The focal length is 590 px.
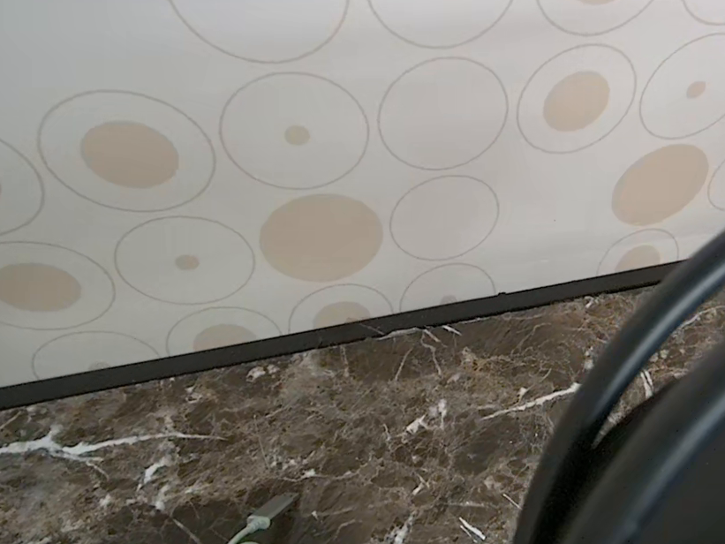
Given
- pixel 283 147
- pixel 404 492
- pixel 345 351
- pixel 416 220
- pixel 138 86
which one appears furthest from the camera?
pixel 345 351

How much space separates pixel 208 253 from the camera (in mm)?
555

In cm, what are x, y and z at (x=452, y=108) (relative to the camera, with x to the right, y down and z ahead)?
(7.2, -11.9, 46.1)

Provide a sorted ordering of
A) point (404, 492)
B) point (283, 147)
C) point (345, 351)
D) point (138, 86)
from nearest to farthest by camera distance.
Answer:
1. point (138, 86)
2. point (283, 147)
3. point (404, 492)
4. point (345, 351)

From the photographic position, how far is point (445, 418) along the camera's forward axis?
546 mm

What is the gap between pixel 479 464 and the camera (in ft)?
1.694

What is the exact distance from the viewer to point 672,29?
16.32 inches

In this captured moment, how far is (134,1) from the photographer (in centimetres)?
38.9

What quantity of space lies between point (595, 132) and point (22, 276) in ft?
1.562

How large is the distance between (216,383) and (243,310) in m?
0.067

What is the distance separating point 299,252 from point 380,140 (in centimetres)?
13.5

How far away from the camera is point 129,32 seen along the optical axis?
40.3cm

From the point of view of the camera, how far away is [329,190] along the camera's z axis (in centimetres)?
51.5

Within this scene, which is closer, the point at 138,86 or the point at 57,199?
the point at 138,86

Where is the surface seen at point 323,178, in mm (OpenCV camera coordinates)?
(-26, -70, 505)

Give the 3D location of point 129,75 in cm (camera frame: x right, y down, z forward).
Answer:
(-13.7, -11.5, 42.5)

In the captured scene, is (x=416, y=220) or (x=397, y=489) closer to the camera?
(x=397, y=489)

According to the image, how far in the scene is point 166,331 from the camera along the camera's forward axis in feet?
2.042

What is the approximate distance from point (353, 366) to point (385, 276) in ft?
0.287

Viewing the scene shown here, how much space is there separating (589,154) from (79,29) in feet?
1.239

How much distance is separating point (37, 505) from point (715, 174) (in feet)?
2.177

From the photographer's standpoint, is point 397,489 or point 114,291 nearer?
point 397,489

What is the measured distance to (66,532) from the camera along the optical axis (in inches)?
21.35
